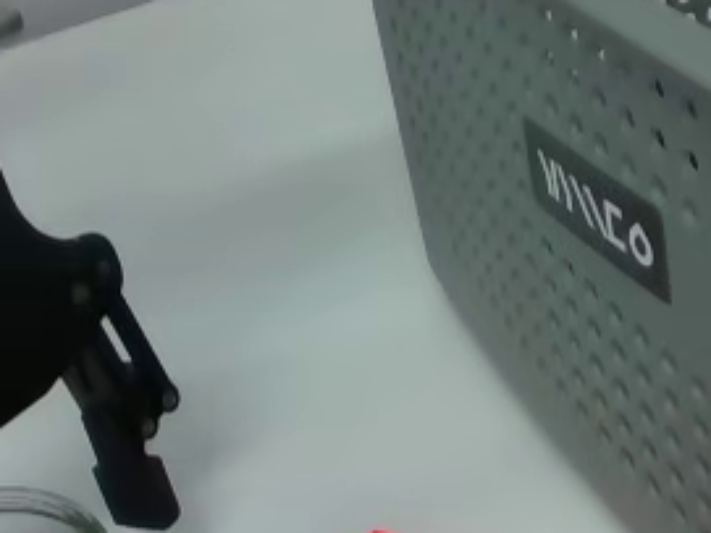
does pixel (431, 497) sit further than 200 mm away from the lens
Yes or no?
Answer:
yes
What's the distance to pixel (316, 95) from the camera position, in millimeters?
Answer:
612 mm
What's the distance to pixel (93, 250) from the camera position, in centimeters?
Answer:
35.3 cm
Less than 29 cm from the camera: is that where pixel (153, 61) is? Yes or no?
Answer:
no
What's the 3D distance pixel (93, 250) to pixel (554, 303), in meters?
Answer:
0.106 m
